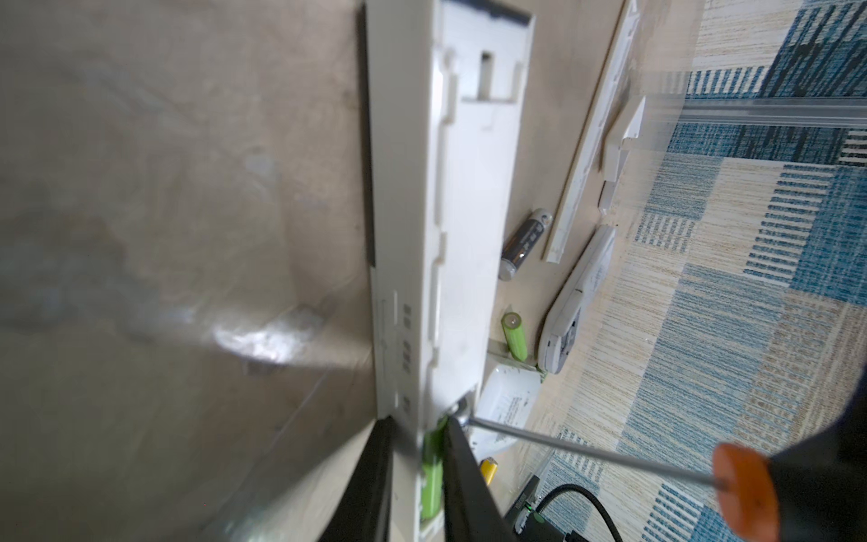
**Question:** If you cropped rows off the top of the photo one at a time, which of the lime green battery near (431, 474) or the black battery near (523, 244) would disappear first?
**Answer:** the black battery

**Question:** Would a camera move just long enough to touch the lime green battery near (431, 474) be too short to touch the black battery near (523, 244)?
**Answer:** yes

**Question:** Which direction, right or left, do you sweep the black battery near (523, 244) to get it closer to the gripper, as the camera sees it?
**Answer:** left

**Question:** If this photo were converted to a disparity image with closer points shown lighter, which would be lighter, the black battery near (523, 244) or the white remote control near (445, 234)?
**Answer:** the white remote control

